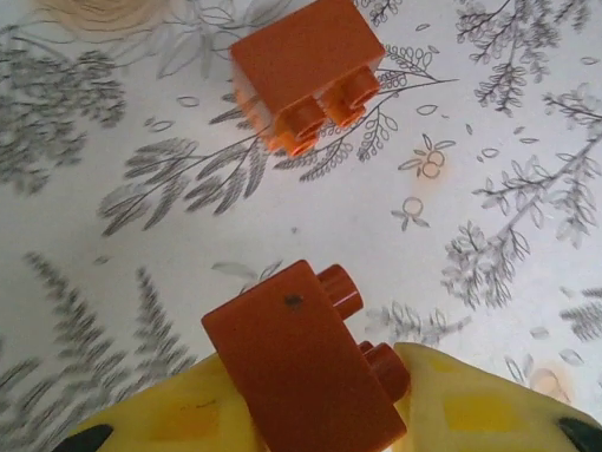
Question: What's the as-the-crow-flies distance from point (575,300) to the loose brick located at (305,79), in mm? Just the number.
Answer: 104

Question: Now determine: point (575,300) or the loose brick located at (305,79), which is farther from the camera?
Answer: point (575,300)

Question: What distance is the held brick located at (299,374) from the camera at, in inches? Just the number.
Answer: 2.9

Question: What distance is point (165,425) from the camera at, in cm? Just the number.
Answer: 7.2

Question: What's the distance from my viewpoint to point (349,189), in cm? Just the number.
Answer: 13.2

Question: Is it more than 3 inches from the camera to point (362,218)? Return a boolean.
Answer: True

